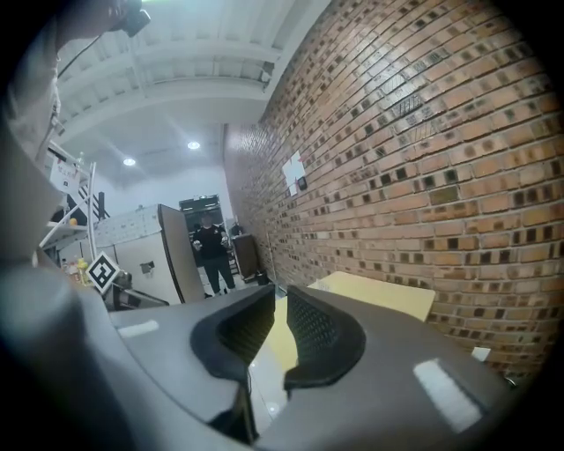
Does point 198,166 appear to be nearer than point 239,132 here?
No

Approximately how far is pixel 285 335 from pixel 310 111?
48.75 inches

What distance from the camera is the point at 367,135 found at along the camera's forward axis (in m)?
0.502

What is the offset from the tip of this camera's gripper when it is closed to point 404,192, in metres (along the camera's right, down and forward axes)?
(0.508, -0.170, 0.323)

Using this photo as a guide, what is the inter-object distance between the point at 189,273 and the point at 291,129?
2.569 metres

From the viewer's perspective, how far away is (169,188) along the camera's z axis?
177.48 inches

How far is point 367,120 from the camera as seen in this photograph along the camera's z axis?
473mm

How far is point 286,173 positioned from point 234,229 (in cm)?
297.2

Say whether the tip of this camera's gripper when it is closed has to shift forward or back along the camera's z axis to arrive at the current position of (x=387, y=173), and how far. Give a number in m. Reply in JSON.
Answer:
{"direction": "forward", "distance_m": 0.371}

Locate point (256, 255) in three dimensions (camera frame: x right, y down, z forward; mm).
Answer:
(-573, 748, 2825)

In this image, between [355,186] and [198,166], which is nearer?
[355,186]

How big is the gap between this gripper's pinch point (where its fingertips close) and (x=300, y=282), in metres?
1.467

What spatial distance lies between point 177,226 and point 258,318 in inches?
100.59

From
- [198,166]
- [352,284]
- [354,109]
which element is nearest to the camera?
[354,109]

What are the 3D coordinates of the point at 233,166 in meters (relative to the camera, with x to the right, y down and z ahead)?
(-1.441, -1.553, 3.554)

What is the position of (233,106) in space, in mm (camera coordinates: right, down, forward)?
(-553, -1268, 1151)

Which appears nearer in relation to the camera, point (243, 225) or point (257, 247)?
point (257, 247)

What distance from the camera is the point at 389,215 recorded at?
1.666ft

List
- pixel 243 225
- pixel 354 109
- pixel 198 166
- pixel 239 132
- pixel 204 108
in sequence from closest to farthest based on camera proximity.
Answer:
pixel 354 109 < pixel 204 108 < pixel 239 132 < pixel 243 225 < pixel 198 166

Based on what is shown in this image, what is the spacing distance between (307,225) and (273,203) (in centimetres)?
63.4

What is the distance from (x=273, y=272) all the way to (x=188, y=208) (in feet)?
15.918

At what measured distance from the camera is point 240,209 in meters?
3.700

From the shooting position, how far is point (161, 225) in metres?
1.456

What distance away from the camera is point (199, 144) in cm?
457.8

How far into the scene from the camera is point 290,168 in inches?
44.33

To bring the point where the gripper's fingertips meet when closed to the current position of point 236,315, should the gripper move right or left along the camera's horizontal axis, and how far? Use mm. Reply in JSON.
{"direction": "left", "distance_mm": 19}

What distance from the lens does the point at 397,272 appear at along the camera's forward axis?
0.503 m
